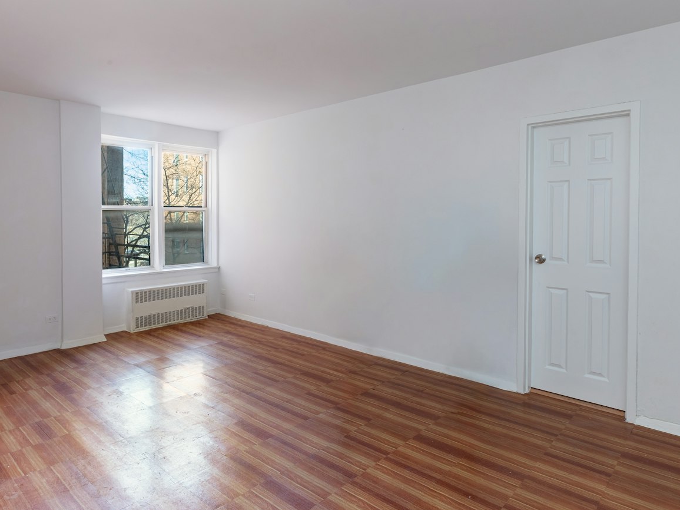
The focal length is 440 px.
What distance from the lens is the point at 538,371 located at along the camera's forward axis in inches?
149

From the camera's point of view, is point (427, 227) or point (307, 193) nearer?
point (427, 227)

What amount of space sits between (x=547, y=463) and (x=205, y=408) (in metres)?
2.32

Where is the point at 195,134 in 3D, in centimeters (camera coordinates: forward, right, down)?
(613, -206, -170)

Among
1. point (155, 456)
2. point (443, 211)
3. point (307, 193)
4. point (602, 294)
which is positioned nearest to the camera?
point (155, 456)

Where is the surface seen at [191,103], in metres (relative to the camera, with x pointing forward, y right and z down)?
(4.75, -1.64, -1.65)

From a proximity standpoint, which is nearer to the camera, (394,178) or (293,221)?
(394,178)

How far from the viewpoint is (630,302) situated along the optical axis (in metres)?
3.29

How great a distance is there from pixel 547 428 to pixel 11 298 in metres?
5.02

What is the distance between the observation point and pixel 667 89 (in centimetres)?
316

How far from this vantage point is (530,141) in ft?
12.3

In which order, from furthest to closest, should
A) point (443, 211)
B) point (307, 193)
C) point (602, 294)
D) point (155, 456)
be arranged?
point (307, 193)
point (443, 211)
point (602, 294)
point (155, 456)

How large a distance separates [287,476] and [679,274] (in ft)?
9.42

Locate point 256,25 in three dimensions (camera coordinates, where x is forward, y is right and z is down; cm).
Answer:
(288, -55, -149)

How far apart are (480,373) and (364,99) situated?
2.92 meters

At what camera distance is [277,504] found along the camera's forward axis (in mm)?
2147

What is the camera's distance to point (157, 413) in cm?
308

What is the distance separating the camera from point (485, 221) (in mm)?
3919

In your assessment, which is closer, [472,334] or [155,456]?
[155,456]

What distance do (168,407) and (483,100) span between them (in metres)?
3.60

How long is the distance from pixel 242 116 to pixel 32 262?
9.59 feet

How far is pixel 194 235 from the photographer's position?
6366 mm

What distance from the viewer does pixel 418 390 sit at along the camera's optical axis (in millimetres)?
3761
